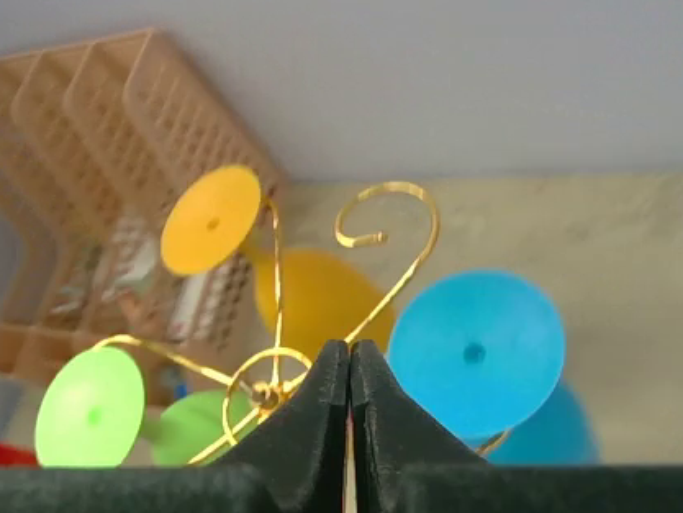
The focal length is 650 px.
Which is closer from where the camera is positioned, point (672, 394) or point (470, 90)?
point (672, 394)

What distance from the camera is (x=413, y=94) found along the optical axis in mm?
631

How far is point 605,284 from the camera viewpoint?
61.3cm

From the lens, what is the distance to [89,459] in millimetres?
330

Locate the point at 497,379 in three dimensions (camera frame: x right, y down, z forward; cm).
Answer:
(6.5, 5.1, 26.6)

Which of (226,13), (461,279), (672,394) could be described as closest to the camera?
(461,279)

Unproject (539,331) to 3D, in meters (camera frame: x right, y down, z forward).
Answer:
(0.084, 0.032, 0.269)

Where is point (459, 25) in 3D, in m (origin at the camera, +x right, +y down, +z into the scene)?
(0.098, -0.191, 0.538)

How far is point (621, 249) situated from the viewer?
2.039 feet

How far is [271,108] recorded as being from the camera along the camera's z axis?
2.343 feet

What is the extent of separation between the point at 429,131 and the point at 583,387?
0.980ft

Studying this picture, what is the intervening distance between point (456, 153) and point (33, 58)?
470 millimetres

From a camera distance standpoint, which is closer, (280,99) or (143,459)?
(143,459)

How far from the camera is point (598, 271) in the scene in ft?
2.037

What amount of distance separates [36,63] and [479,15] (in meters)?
0.467

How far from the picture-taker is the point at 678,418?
0.533m

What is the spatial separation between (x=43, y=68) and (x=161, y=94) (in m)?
0.161

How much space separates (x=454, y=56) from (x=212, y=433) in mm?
380

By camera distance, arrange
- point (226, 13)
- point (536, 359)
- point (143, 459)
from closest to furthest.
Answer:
point (536, 359) → point (143, 459) → point (226, 13)

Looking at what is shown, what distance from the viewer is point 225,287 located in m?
0.733

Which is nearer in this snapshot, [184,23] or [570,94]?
[570,94]

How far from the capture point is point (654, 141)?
23.65 inches

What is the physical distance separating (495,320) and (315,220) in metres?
0.529
